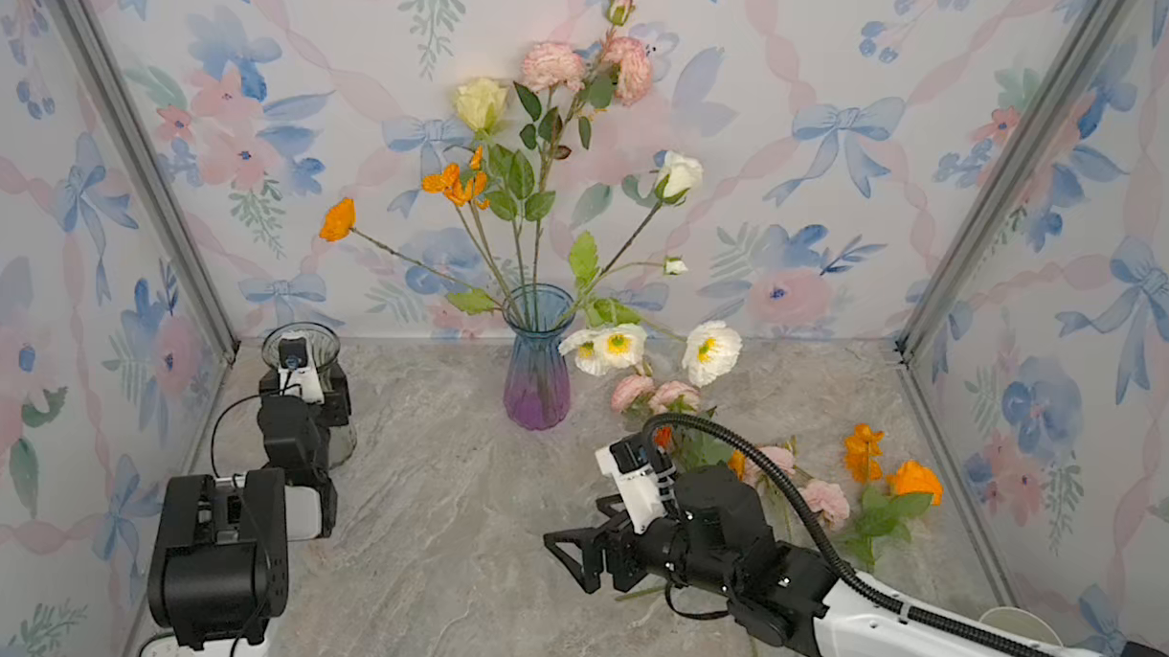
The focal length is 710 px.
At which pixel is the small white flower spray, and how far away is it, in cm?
(616, 335), 68.6 cm
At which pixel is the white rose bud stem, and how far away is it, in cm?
(678, 175), 83.1 cm
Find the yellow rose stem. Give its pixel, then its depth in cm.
(482, 106), 89.2 cm
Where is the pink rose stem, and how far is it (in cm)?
(558, 94), 91.4 cm
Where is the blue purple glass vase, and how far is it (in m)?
(538, 388), 1.088 m
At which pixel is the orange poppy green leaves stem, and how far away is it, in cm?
(904, 490), 100.5 cm
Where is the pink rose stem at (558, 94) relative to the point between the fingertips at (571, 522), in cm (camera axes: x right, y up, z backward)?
-0.8, 52.8, -12.8
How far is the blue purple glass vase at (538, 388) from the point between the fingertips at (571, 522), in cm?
34.3
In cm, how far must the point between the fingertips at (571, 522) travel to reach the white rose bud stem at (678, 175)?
41.9
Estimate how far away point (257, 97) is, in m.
0.940
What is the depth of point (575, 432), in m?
1.116
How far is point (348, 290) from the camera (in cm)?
118.0
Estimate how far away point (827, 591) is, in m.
0.578
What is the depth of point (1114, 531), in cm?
83.7
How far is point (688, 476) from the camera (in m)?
0.640
